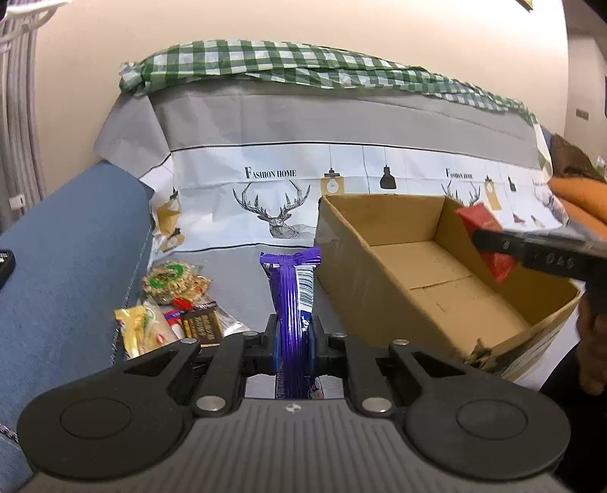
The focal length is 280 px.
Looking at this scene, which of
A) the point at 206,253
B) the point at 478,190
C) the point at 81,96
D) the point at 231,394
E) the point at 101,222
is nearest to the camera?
the point at 231,394

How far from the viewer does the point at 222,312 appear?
37.1cm

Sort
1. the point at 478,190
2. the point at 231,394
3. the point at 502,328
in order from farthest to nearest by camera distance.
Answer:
the point at 478,190 > the point at 502,328 > the point at 231,394

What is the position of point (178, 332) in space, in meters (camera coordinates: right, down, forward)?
(-0.149, 0.099, 0.328)

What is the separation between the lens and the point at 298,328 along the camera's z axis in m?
0.139

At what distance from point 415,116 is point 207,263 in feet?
2.324

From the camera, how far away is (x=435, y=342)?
20.2cm

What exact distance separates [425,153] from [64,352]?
2.990ft

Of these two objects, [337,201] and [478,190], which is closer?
[337,201]

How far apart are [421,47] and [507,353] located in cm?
104.1

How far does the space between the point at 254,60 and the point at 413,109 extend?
47.9 centimetres

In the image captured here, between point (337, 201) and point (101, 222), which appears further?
point (337, 201)

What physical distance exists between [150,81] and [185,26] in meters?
0.298

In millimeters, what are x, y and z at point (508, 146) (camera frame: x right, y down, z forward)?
(879, -443, 858)

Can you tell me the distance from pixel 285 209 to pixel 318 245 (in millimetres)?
231

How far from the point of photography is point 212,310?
0.336 meters

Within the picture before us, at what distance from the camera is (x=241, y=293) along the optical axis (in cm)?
41.7

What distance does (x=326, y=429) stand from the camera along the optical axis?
5.0 centimetres

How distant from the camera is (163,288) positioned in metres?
0.370

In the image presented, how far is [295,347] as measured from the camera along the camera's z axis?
135 mm

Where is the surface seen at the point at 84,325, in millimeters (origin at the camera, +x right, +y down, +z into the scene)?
(-197, 66, 202)

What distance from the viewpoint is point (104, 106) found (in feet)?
2.010

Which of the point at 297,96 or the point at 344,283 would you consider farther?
the point at 297,96
